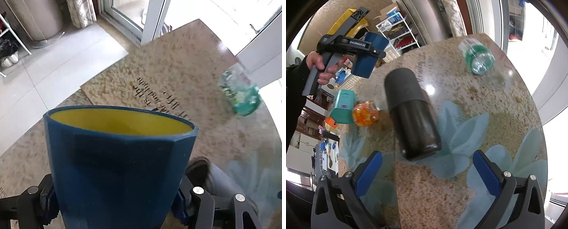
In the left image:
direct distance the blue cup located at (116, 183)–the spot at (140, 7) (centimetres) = 157.6
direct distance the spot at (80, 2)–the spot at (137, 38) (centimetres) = 53.9
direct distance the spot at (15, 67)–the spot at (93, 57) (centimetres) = 69.7
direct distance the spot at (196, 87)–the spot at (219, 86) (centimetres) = 4.6
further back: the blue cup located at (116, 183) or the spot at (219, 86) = spot at (219, 86)
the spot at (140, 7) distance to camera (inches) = 48.1
